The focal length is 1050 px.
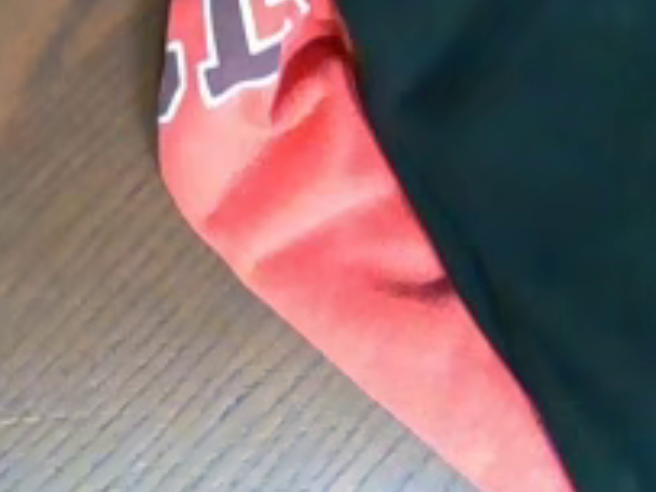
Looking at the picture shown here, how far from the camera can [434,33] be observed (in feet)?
0.748

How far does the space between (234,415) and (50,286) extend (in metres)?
0.054

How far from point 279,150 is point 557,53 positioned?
64 millimetres

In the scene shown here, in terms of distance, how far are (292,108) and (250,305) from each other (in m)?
0.050

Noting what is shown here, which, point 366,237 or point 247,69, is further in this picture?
point 366,237

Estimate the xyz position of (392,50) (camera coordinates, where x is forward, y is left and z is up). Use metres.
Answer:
(0.227, -0.013, 0.042)

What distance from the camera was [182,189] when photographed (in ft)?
0.793

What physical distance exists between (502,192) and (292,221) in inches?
1.86

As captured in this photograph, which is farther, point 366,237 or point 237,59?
point 366,237

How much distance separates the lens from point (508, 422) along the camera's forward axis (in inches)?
10.23

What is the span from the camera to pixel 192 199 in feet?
0.795

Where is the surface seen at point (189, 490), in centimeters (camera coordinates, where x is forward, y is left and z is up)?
(25.6, 3.4, -5.8)

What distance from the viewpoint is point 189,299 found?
25.2cm

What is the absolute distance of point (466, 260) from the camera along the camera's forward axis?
9.69 inches

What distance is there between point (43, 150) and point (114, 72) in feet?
0.083

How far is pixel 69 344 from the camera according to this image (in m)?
0.247

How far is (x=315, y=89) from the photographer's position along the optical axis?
0.783ft

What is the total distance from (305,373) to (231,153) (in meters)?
0.058

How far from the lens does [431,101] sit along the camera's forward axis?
23.3 centimetres

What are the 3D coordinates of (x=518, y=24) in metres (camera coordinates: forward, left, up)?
(0.233, -0.040, 0.048)
